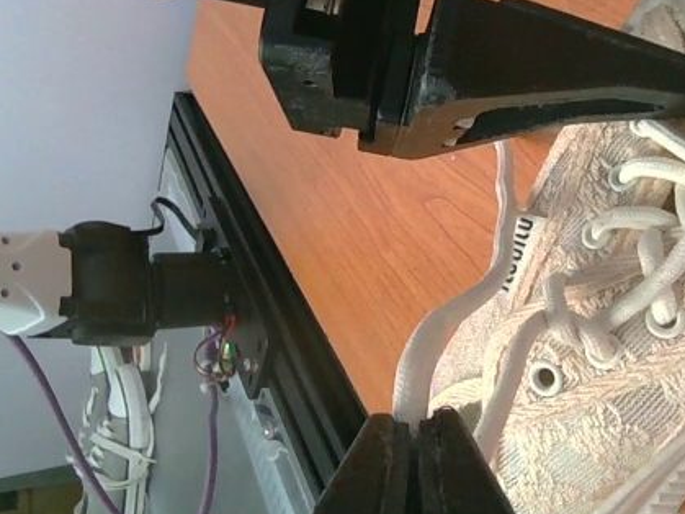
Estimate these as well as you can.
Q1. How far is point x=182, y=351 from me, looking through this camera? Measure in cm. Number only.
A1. 71.2

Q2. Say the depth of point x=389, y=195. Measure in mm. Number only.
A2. 339

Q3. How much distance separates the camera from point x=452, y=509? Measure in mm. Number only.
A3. 65

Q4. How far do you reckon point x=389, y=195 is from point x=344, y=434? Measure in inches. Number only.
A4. 5.9

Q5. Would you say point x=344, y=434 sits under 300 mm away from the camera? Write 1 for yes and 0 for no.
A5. 0

